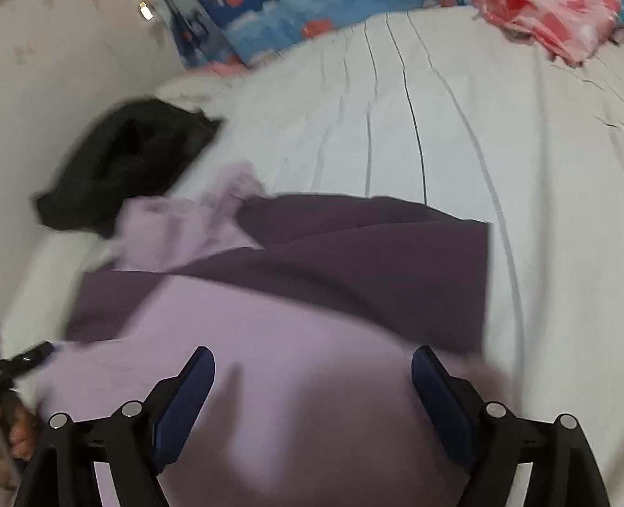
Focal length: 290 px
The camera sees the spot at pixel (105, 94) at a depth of 90 cm.
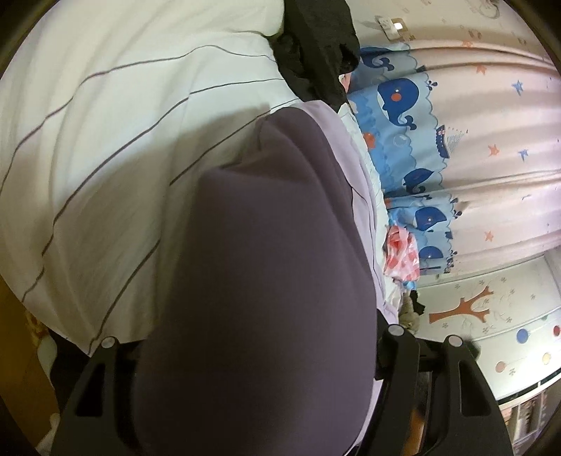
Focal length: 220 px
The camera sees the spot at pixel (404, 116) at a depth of 89 cm.
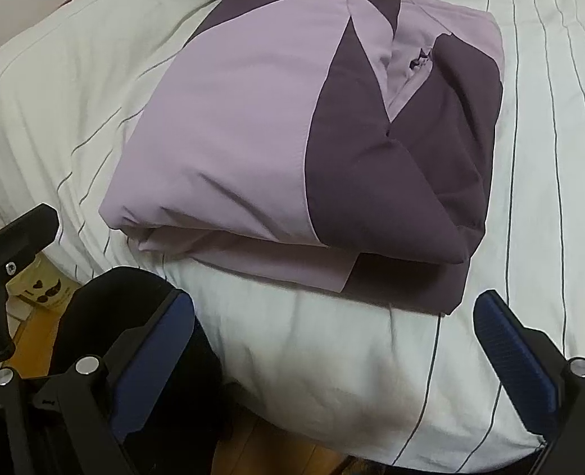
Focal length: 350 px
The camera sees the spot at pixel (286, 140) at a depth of 18 cm.
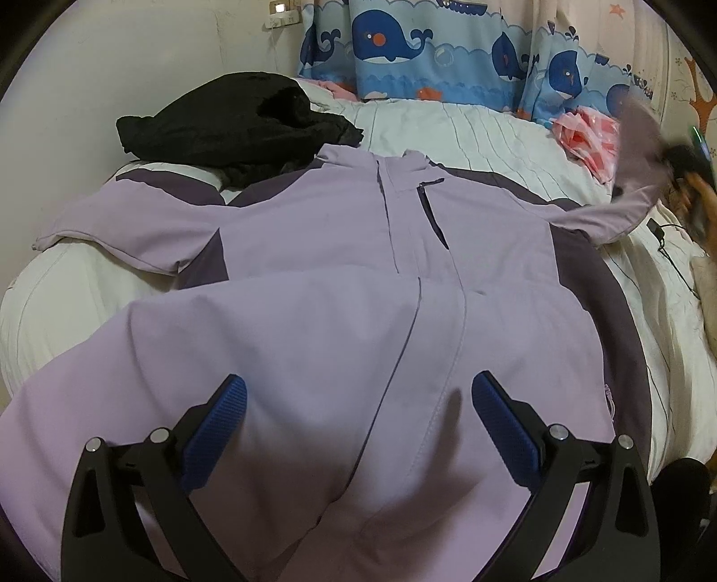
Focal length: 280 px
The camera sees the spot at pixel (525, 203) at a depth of 38 cm.
